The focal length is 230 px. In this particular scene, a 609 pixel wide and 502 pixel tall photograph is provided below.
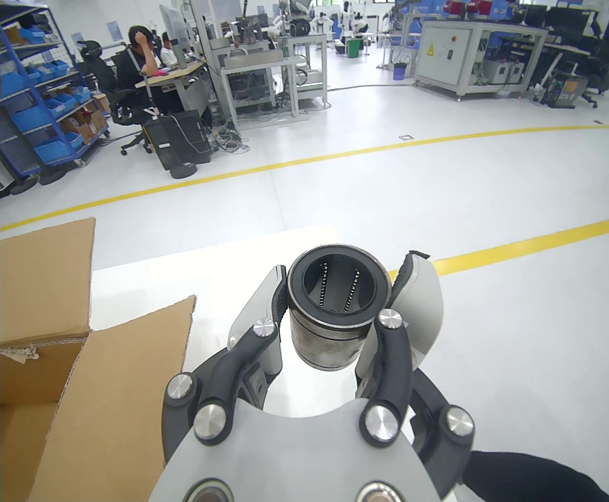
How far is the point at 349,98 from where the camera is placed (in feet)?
10.629

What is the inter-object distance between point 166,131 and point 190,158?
0.301 meters

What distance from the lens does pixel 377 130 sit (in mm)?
2367

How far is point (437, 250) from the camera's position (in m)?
1.233

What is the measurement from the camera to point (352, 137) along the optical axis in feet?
7.586

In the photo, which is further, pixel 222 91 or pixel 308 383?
pixel 222 91

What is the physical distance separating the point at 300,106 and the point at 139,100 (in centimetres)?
199.0

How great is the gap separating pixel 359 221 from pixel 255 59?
2.514m

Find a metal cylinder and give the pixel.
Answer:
(329, 333)

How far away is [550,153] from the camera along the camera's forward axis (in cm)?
176.3

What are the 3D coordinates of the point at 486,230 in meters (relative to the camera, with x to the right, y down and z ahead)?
(1.044, -0.095, 1.283)

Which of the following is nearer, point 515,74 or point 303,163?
point 303,163

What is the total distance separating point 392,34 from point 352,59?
1222 millimetres

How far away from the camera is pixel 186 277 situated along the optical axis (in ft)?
1.504

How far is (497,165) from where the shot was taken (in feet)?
5.620

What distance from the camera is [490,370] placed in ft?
2.724

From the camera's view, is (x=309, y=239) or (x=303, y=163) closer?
(x=309, y=239)

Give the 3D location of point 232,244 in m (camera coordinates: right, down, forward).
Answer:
(-0.152, -0.006, 0.518)
